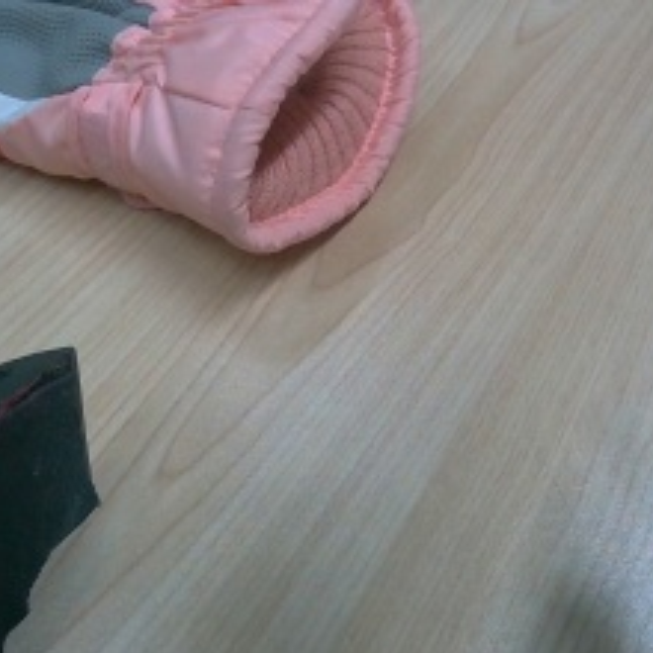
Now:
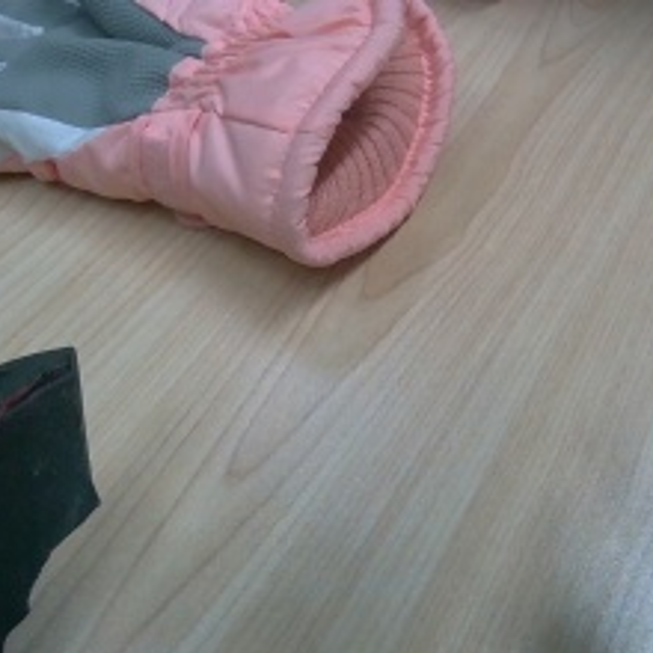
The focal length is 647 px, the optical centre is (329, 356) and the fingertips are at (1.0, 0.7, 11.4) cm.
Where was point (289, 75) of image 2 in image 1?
[234, 46]
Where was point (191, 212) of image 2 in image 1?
[134, 192]
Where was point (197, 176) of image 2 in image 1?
[137, 154]
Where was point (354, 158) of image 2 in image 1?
[307, 138]
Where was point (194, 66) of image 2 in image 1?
[139, 35]
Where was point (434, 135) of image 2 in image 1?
[396, 115]
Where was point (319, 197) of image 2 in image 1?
[265, 179]
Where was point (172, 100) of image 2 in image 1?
[113, 71]
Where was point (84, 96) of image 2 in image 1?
[24, 65]
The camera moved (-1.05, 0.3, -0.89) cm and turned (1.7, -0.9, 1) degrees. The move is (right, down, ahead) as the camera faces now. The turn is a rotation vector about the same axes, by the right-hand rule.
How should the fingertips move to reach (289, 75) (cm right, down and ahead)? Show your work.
In image 1: (234, 46)
Lens distortion: small
With the camera's turn undone = (234, 46) rotated by (-1.7, 0.9, -1) degrees = (240, 72)
Parallax in x = 240 - 289 = -49 px
Pixels from centre = 240 - 329 = -89 px
Depth = (focal length · move right - pixels from centre · move ahead) / parallax = (647 · (-1.05) - (-89) · (-0.89)) / (-49) = (-679.35 - 79.21) / (-49) = -758.56 / (-49) = 15.5 cm
Right of the camera = (x - centre x) · depth / focal length = (289 - 329) · 15.5 / 647 = -1.0 cm
Down from the camera = (y - centre y) · depth / focal length = (75 - 356) · 15.5 / 647 = -6.7 cm
From the fingertips = (right, down, depth) - fingertips = (-1.0, -6.7, 15.5) - (1.0, 0.7, 11.4) = (-2.0, -7.4, 4.1) cm
Between the fingers? no
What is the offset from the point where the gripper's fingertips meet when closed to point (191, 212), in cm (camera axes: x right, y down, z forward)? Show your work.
In image 1: (134, 192)
Lens distortion: small
With the camera's turn undone = (134, 192) rotated by (-1.7, 0.9, -1) degrees = (144, 216)
Parallax in x = 144 - 191 = -47 px
Pixels from centre = 144 - 329 = -185 px
Depth = (focal length · move right - pixels from centre · move ahead) / parallax = (647 · (-1.05) - (-185) · (-0.89)) / (-47) = (-679.35 - 164.65) / (-47) = -844 / (-47) = 18.0 cm
Right of the camera = (x - centre x) · depth / focal length = (191 - 329) · 18.0 / 647 = -3.8 cm
Down from the camera = (y - centre y) · depth / focal length = (212 - 356) · 18.0 / 647 = -4.0 cm
From the fingertips = (right, down, depth) - fingertips = (-3.8, -4.0, 18.0) - (1.0, 0.7, 11.4) = (-4.8, -4.7, 6.6) cm
Between the fingers? no
